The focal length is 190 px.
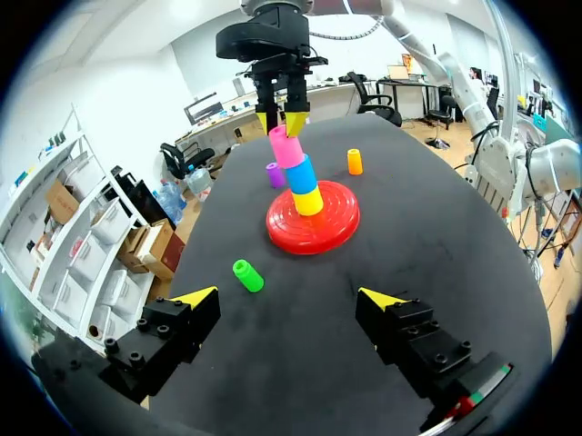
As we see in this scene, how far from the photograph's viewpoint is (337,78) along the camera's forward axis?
232.8 cm

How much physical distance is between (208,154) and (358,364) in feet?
8.73

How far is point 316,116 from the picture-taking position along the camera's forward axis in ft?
8.83

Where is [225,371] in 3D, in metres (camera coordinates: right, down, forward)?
(-0.104, 0.208, 0.191)

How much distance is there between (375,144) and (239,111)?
7.989ft

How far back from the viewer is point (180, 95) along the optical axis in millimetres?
2416

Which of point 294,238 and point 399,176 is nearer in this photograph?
point 294,238

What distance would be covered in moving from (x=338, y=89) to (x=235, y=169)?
8.606 ft

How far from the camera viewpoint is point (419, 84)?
5.628ft

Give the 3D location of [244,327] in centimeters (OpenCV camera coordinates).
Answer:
(-8.1, 15.3, 24.2)

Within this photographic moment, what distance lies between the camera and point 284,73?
18.4 cm

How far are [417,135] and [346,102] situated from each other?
4.017 feet

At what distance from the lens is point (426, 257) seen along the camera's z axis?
0.24 m

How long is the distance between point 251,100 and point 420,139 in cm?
264.4

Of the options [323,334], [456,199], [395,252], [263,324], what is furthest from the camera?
[456,199]

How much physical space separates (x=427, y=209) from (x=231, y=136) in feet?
10.28

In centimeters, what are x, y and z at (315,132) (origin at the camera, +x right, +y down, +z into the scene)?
(7.0, -40.9, 79.4)

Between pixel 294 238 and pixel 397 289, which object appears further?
pixel 294 238

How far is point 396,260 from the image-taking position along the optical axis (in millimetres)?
255

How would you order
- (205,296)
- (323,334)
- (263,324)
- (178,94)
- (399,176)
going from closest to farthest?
(205,296)
(323,334)
(263,324)
(399,176)
(178,94)

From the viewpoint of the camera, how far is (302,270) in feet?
0.96

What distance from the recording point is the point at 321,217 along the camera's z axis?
325 millimetres

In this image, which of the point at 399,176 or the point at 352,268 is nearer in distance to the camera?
the point at 352,268
